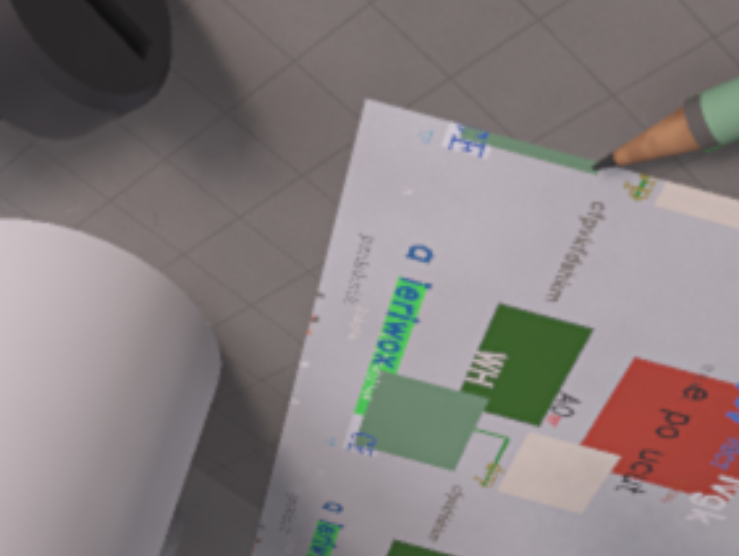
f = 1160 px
Which one is deeper in the image, the bolt at x=11, y=32 or the surface at x=218, y=114? -> The surface at x=218, y=114.
Checking: how far is the surface at x=417, y=491 from my camera right now? A rough figure will do. -> 12 inches.
closer to camera: the surface at x=179, y=192 or the surface at x=310, y=434? -> The surface at x=179, y=192.
What's the distance between the bolt at x=11, y=32 and the surface at x=218, y=114? A rough figure will do. -> 2 inches.
The surface at x=417, y=491 from the surface at x=179, y=192, distance? A rough figure will do. -> 4 inches.
